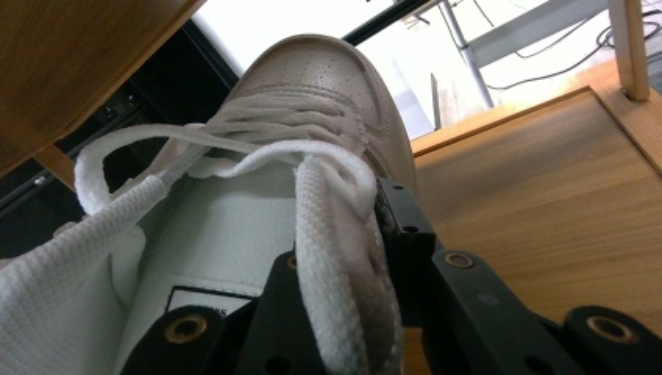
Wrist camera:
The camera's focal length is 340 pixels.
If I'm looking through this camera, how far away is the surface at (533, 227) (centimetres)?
16.2 centimetres

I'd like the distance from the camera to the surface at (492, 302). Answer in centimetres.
6.2 centimetres

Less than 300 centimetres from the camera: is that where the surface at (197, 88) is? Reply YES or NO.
YES

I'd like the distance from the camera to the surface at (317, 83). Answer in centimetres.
16.6 centimetres

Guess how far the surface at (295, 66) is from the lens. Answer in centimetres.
17.2 centimetres

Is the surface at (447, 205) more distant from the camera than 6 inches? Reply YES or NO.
YES

